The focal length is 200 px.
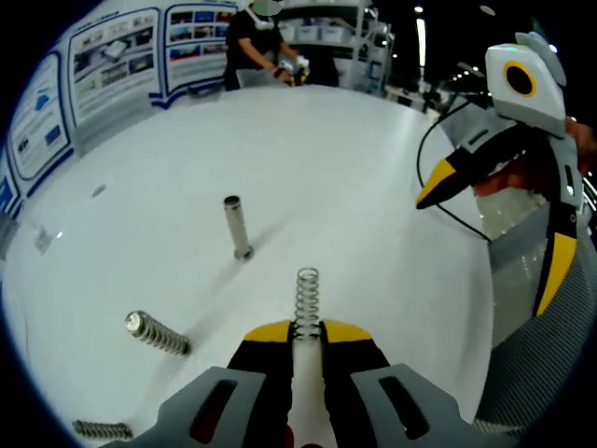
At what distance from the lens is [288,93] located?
80.4cm

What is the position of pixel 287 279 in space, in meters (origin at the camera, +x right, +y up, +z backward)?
(-0.011, -0.039, -0.150)

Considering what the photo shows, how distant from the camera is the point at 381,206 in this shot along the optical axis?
0.222 m

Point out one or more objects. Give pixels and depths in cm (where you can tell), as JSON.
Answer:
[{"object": "table", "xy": [157, 332], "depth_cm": 7.3}, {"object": "loose spring", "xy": [101, 430]}]

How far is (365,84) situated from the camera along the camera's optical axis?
224.3 cm

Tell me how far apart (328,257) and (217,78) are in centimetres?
259.1

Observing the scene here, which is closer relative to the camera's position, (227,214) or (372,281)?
(227,214)

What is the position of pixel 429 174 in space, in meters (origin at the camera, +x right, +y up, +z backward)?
(0.240, 0.103, -0.308)

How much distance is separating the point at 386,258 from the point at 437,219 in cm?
11.5

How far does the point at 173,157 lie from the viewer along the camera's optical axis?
0.286 metres

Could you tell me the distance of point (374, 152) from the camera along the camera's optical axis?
0.337 metres

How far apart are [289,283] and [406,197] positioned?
197 millimetres

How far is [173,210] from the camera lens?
194 millimetres

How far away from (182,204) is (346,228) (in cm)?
18.6

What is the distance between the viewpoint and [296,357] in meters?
0.109

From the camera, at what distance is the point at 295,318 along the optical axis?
12.9 centimetres

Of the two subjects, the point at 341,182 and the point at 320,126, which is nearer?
the point at 341,182

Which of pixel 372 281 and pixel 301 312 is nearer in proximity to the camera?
pixel 301 312
